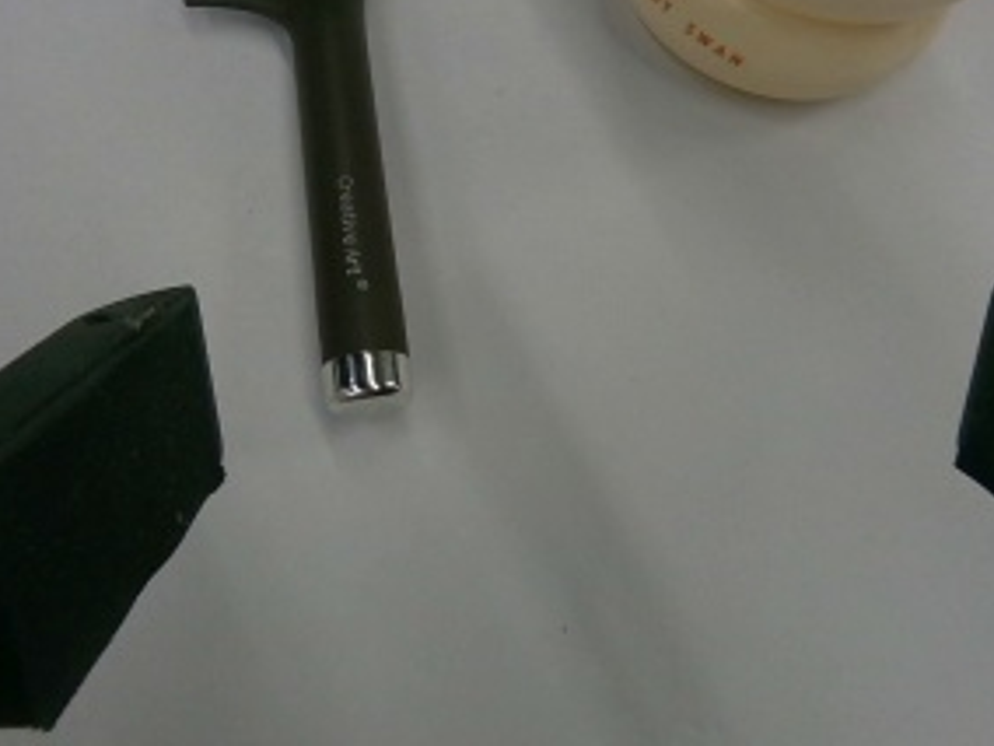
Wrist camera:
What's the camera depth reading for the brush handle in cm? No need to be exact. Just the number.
16
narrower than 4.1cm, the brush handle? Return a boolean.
True
